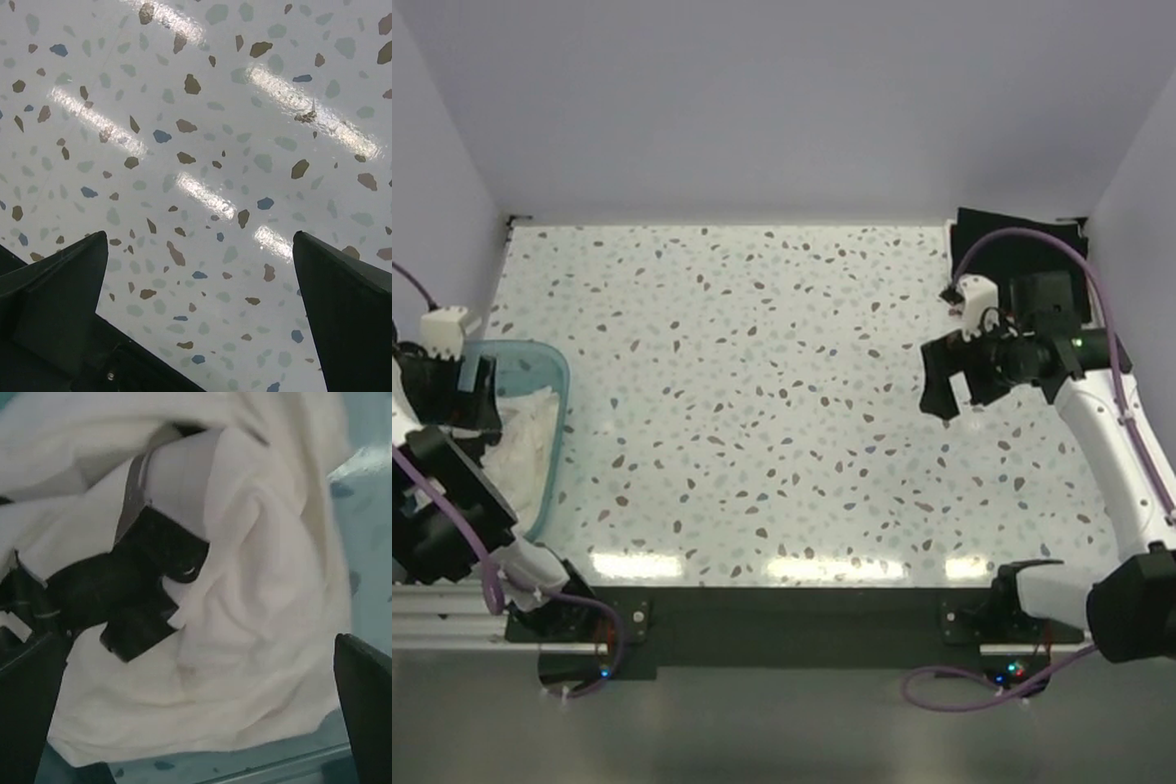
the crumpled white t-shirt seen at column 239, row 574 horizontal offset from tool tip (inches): right 0.7
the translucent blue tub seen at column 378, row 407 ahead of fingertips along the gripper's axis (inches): 6.3
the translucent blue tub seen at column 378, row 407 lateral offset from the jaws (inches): right 3.8
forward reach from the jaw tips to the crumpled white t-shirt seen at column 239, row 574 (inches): 2.6
